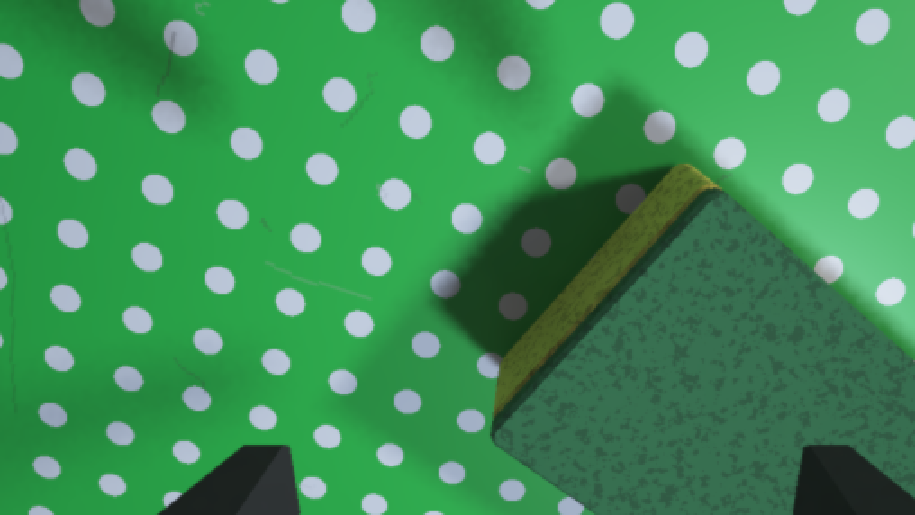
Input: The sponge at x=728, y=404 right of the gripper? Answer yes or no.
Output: yes
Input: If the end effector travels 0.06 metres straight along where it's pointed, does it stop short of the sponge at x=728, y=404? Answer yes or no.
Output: no
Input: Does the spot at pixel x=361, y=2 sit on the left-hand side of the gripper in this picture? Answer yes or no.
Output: yes
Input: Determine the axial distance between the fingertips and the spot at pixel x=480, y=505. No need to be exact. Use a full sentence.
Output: The gripper's remaining advance to be level with the spot at pixel x=480, y=505 is 8 centimetres.
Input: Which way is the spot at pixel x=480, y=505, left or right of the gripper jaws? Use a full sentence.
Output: To reach the spot at pixel x=480, y=505, the hand has to go left.
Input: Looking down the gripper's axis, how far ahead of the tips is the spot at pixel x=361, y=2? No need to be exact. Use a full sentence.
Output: Only counting the approach direction, the spot at pixel x=361, y=2 is forward of the fingertip plane by 8 centimetres.
